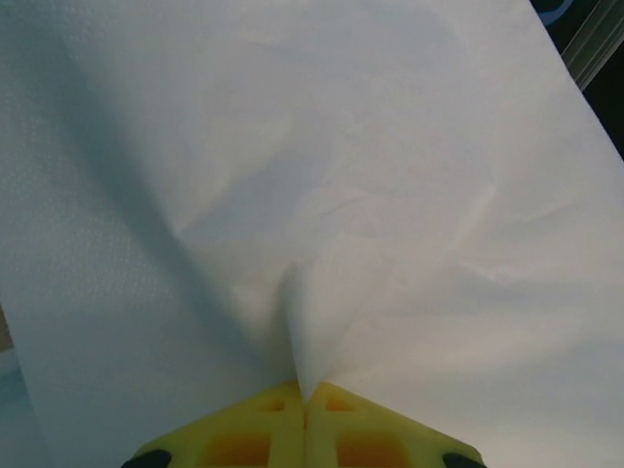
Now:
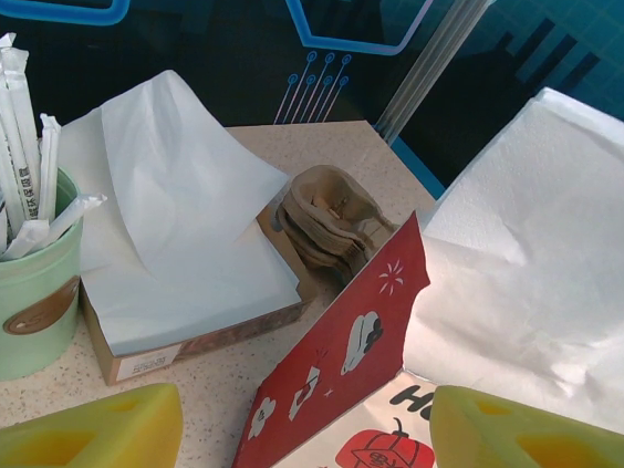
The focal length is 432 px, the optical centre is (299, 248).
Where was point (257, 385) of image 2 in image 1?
out of view
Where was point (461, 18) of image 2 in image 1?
out of view
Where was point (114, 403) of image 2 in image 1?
on the gripper
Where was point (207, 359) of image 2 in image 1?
out of view
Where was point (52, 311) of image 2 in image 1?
out of view
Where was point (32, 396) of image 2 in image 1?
out of view
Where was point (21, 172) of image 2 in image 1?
out of view
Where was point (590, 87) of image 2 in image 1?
out of view
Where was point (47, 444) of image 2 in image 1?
on the gripper
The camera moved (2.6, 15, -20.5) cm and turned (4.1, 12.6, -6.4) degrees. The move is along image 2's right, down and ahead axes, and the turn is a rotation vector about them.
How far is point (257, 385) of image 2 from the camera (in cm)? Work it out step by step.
Same point in image 1: out of view, so can't triangulate
Depth ≈ 42.5 cm
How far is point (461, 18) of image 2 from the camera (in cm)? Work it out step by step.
Same point in image 1: out of view, so can't triangulate
Depth ≈ 71.6 cm
